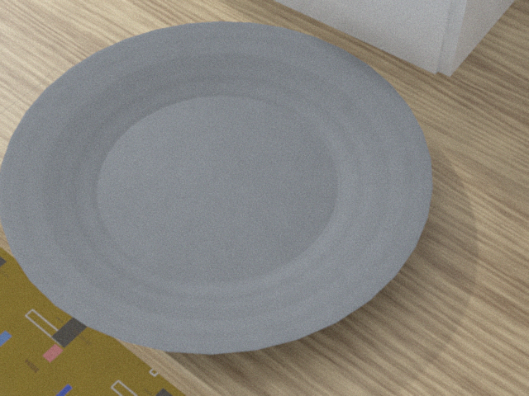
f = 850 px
- So how far away from us is the plate @ 215,187 in this picture? Answer in a sentence.
- From the viewpoint of this photo, the plate @ 215,187 is 19.5 inches away.
- Estimate the distance from the camera to pixel 340,25. Answer in a sentence.
- Pixel 340,25 lies at roughly 22.9 inches from the camera.
- Please tell me the depth of pixel 125,302 as seen from the camera. Answer in a sentence.
- The photo places pixel 125,302 at a depth of 17.2 inches.
- How long would a straight line from the plate @ 215,187 to pixel 340,25 be? Answer in a sentence.
- The 3D distance between the plate @ 215,187 and pixel 340,25 comes to 6.4 inches.
- What is the distance between the camera and pixel 282,162? Answer in a sentence.
- Pixel 282,162 has a depth from the camera of 20.0 inches.
- Compute the depth of pixel 426,272 in camera coordinates. Answer in a sentence.
- The distance between the camera and pixel 426,272 comes out to 18.2 inches.
